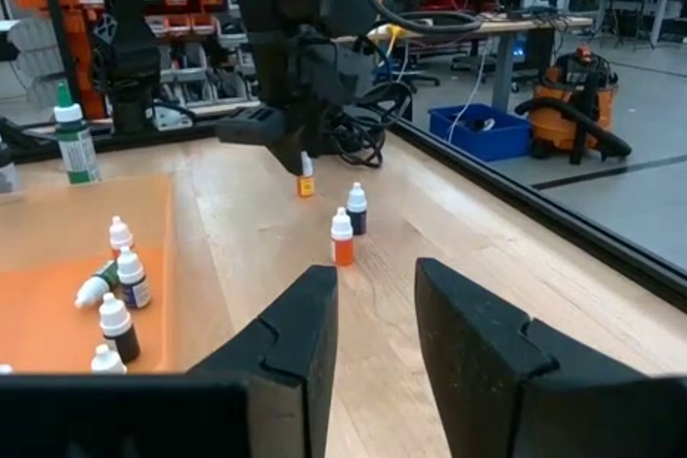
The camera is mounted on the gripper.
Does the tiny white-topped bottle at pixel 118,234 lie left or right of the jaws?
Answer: Left.
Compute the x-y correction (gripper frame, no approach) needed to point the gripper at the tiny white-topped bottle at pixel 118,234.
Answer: 17.6 cm to the left, 10.2 cm down.
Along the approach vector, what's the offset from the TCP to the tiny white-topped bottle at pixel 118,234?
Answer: 23.9 cm.
